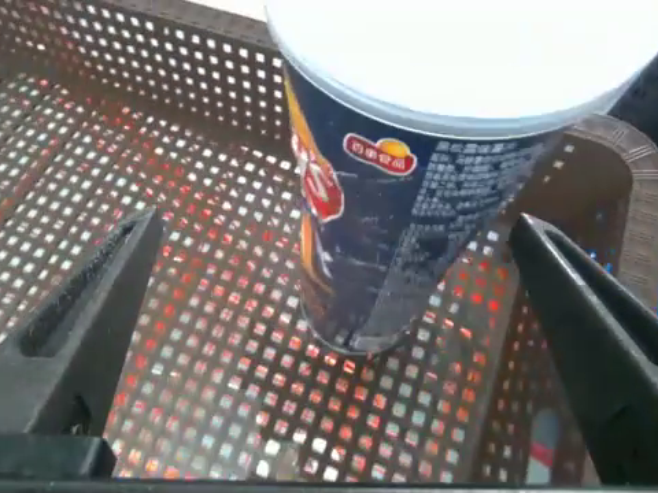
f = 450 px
how far away is the surface at (599, 128) from the camera in this shot
Give it in mm. Tell me briefly.
The surface at (599, 128) lies at roughly 233 mm from the camera.

From where this photo was taken, how far away is the surface at (581, 206) in mm? Tell me briefly.
Along the camera's viewing axis, the surface at (581, 206) is 250 mm out.

Give me the depth of the surface at (350, 393). Give it in mm. Tell me briefly.
The camera sees the surface at (350, 393) at a depth of 248 mm.

What's the extra depth of the surface at (145, 123) beyond the surface at (498, 315) in mm? Tell me briefly.
The difference in camera distance, the surface at (145, 123) minus the surface at (498, 315), is 52 mm.

Let me know the depth of the surface at (130, 197). Give it in mm. Tell me briefly.
Along the camera's viewing axis, the surface at (130, 197) is 296 mm out.

What depth does the camera see the surface at (496, 310) at in mm? Tell me briefly.
Measured from the camera, the surface at (496, 310) is 268 mm away.

